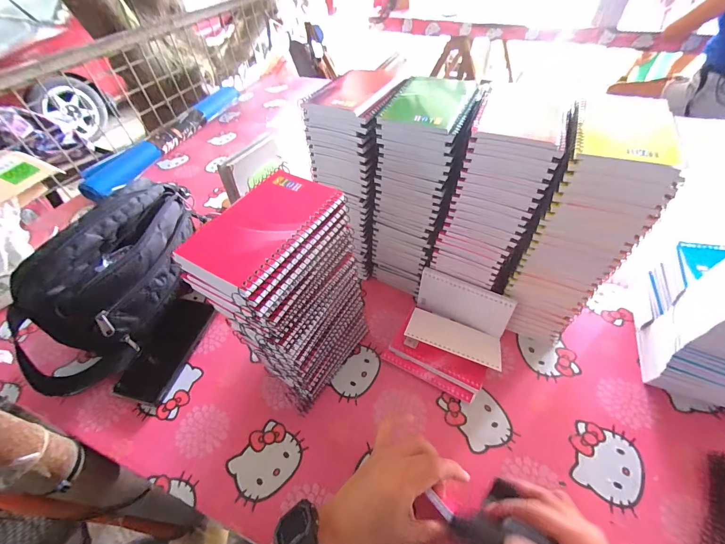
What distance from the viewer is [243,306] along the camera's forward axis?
25.1 centimetres

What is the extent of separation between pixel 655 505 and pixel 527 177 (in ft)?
1.235

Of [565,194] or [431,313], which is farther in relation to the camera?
[431,313]

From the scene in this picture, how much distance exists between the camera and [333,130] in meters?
0.407

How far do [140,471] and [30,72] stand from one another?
2.907 feet

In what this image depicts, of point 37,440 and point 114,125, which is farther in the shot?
point 114,125

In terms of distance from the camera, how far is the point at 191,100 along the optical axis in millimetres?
1090

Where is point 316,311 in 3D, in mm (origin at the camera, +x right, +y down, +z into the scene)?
(-49, 42, 351)

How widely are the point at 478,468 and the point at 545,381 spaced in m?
0.153

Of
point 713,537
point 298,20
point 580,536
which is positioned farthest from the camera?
point 298,20

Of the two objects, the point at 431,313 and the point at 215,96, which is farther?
the point at 215,96

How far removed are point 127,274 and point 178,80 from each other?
87.5 cm

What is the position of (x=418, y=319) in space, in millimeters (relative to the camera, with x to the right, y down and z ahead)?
(83, 70, 491)

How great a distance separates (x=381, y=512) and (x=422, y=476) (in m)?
0.045

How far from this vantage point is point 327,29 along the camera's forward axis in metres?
1.565

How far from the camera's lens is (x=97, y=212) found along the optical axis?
44.5cm

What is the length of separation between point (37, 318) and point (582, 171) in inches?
25.21

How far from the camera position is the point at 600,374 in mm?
448

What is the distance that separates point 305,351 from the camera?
1.185ft

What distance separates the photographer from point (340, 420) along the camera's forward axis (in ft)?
1.398

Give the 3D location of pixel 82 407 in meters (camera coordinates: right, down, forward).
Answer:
(-0.382, 0.185, 0.451)

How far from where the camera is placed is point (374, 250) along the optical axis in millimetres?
530

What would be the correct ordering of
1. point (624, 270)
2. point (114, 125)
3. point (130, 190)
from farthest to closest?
point (114, 125) > point (624, 270) > point (130, 190)
